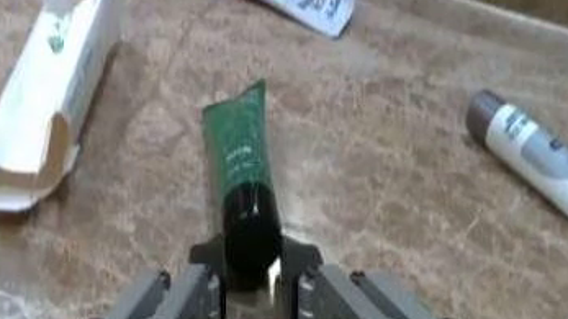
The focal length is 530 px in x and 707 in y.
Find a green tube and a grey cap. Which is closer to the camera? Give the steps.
Green tube: pixel (233, 123), depth ≈ 25.9 cm
Grey cap: pixel (485, 103), depth ≈ 28.8 cm
Compare the depths: 25.9 < 28.8
Closer to the camera: green tube
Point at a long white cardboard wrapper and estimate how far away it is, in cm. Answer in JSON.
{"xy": [27, 151], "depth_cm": 25.0}
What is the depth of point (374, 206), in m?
0.257
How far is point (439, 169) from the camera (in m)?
0.278
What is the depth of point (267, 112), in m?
0.308
